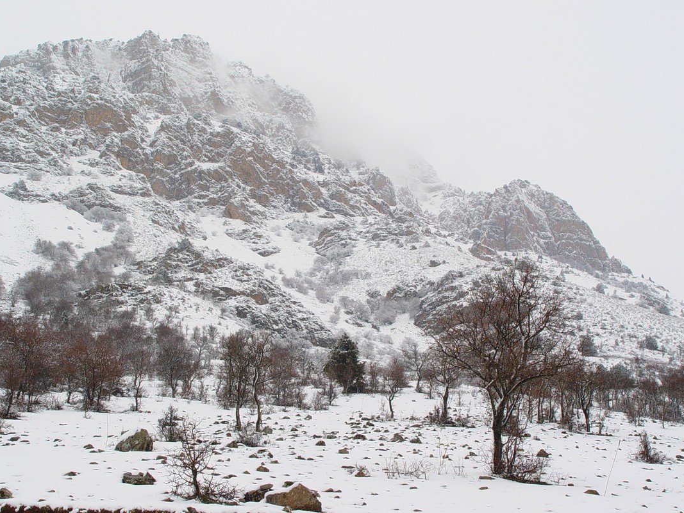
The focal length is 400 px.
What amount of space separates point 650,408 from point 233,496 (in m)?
59.5

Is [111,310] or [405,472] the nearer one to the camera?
[405,472]

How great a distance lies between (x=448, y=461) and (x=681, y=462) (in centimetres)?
1116

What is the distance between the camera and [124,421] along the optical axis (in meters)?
22.6

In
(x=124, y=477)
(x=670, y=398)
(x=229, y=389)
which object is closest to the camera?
(x=124, y=477)

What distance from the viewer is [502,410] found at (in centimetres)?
1187

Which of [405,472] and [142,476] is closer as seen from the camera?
[142,476]

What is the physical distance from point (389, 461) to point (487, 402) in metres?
29.1

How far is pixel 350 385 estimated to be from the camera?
4662 centimetres

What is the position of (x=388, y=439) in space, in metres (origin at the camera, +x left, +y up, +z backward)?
(-2.30, -9.13, -20.06)

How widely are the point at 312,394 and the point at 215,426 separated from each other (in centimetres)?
2161

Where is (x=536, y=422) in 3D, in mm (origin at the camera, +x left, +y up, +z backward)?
(-15763, -13414, -32592)

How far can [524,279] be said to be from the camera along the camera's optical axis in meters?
12.3

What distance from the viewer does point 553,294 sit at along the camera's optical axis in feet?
46.1

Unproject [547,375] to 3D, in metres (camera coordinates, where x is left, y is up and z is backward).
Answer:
(-5.74, -3.33, -11.28)

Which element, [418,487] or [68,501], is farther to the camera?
[418,487]

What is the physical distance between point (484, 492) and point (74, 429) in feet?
59.8

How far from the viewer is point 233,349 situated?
83.0 feet

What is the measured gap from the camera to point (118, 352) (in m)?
51.4

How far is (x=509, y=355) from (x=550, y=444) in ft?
39.6

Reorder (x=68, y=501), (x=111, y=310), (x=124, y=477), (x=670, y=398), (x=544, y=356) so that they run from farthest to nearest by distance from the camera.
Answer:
(x=111, y=310)
(x=670, y=398)
(x=544, y=356)
(x=124, y=477)
(x=68, y=501)

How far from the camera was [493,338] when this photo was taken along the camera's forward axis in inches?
515

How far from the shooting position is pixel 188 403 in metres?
33.2
